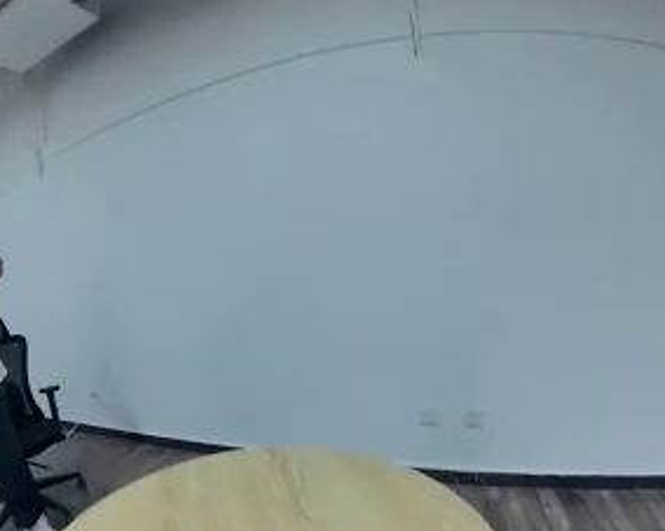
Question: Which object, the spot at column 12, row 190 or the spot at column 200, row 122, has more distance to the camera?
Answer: That would be the spot at column 12, row 190.

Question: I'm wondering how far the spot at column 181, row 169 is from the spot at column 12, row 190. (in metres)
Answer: 1.83 meters or so.

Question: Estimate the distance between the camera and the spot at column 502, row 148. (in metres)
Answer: About 1.55 meters.

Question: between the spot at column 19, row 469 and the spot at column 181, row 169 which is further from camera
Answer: The spot at column 181, row 169, it's more distant.

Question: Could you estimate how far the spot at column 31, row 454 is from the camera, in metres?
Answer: 1.11 meters.

